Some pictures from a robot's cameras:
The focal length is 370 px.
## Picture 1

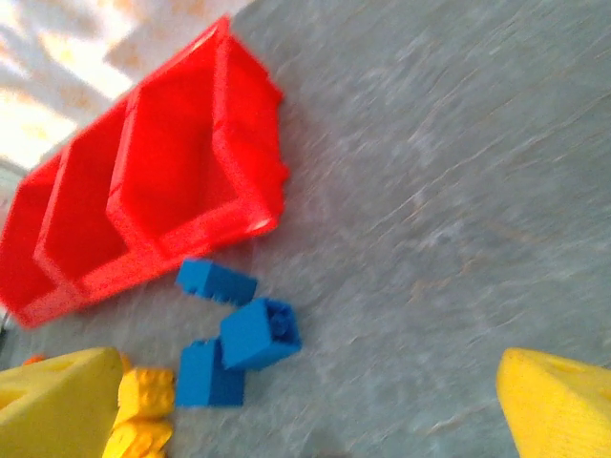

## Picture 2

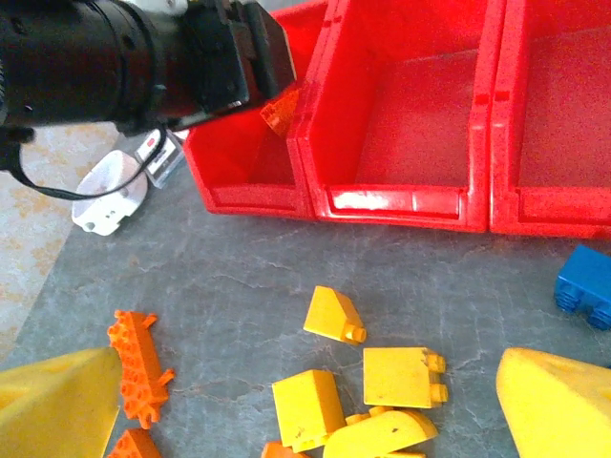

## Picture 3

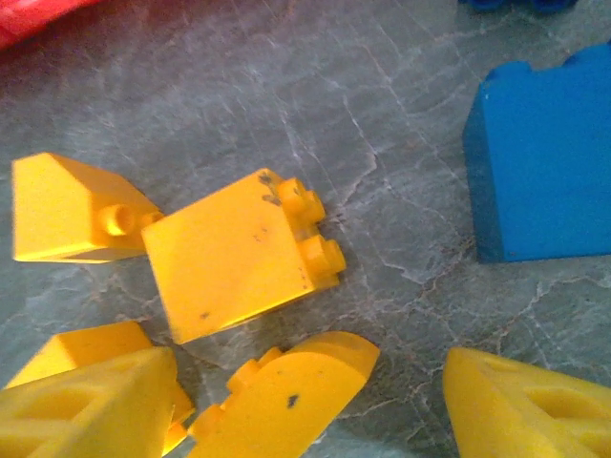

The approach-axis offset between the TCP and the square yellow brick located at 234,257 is 0.9 centimeters.
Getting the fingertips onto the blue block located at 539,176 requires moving 4.5 centimeters to the right, 4.9 centimeters up and 0.2 centimeters forward.
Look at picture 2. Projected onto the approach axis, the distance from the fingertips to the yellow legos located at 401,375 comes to 8.6 centimeters.
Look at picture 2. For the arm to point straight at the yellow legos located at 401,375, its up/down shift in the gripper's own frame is 9.8 centimeters down.
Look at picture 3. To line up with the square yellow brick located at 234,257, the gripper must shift left.
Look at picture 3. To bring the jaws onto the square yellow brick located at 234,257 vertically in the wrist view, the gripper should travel 2.6 centimeters up.
